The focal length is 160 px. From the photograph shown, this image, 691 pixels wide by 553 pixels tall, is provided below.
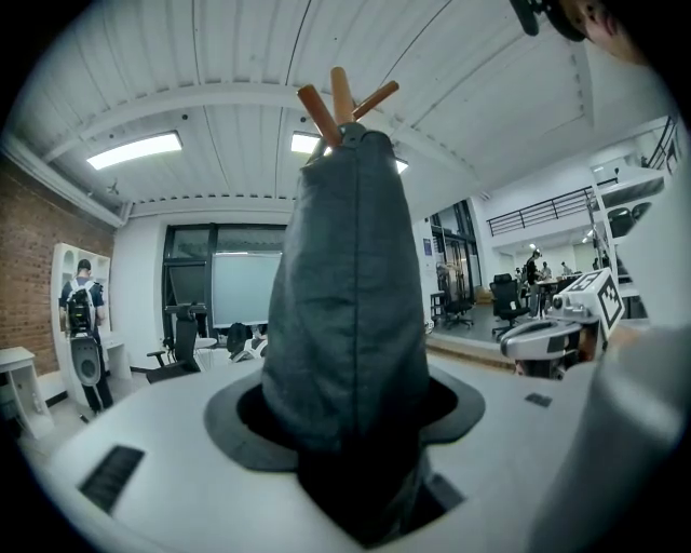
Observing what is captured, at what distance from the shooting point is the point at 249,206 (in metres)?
2.204

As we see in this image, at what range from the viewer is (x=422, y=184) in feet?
7.175

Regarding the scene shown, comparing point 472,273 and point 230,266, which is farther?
point 472,273

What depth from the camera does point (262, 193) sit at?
218.3cm

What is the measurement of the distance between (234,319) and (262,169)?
7.492ft

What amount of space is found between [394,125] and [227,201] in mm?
2456

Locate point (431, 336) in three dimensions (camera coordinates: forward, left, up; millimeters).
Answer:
(2758, -1599, -1155)

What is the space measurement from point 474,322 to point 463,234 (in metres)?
3.633

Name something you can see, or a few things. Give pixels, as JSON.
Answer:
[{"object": "umbrella", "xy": [347, 301]}]

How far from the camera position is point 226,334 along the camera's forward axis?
7.578 feet

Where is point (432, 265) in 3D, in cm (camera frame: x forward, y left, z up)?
(380.8, -216.2, 25.0)

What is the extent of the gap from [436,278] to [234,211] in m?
4.461

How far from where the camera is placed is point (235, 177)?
1.706 meters

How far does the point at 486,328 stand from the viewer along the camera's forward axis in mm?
2468

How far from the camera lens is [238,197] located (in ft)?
6.953

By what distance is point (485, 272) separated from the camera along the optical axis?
516.0 cm

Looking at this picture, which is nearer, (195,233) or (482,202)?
(195,233)

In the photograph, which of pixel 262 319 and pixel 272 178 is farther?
pixel 262 319
